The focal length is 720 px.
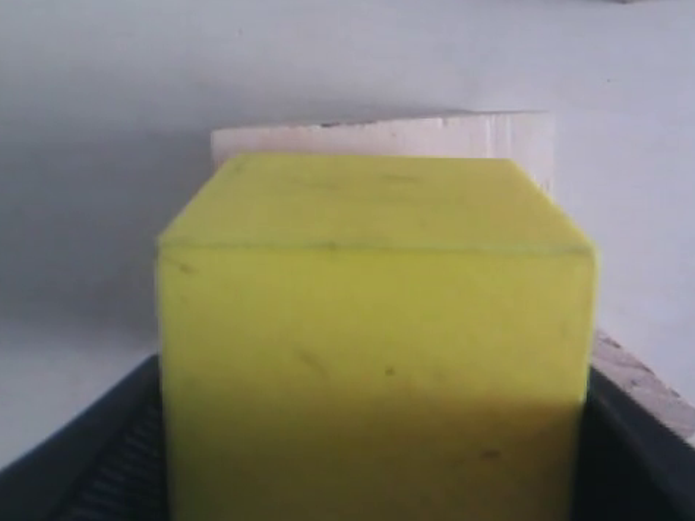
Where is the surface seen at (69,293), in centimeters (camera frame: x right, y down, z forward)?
(-9.4, 1.1, 25.0)

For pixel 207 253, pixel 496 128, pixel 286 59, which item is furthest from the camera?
pixel 286 59

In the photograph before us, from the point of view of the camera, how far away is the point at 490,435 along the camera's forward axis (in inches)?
3.83

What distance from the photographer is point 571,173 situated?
0.250 metres

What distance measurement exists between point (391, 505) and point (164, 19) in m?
0.185

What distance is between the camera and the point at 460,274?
8.9cm

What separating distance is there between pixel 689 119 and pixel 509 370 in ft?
0.635

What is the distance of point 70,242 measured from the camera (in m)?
0.246

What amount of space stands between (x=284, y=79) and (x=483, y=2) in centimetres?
7.2

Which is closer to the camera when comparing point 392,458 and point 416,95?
point 392,458

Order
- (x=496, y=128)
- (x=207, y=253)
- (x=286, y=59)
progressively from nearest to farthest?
(x=207, y=253)
(x=496, y=128)
(x=286, y=59)

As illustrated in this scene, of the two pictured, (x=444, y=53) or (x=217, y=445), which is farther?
(x=444, y=53)

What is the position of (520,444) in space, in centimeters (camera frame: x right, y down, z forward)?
(2.3, 2.5, 9.8)

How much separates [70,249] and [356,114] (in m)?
0.106

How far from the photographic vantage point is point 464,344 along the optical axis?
0.092 m

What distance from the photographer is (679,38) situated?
9.53 inches

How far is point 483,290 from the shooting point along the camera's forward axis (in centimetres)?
9.0

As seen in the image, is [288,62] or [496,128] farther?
[288,62]

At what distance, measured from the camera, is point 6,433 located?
0.847 ft

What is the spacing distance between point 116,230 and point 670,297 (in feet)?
0.646

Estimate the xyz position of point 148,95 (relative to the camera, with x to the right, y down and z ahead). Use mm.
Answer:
(-66, -54, 238)

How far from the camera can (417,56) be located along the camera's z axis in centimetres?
23.9

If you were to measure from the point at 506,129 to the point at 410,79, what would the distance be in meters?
0.083
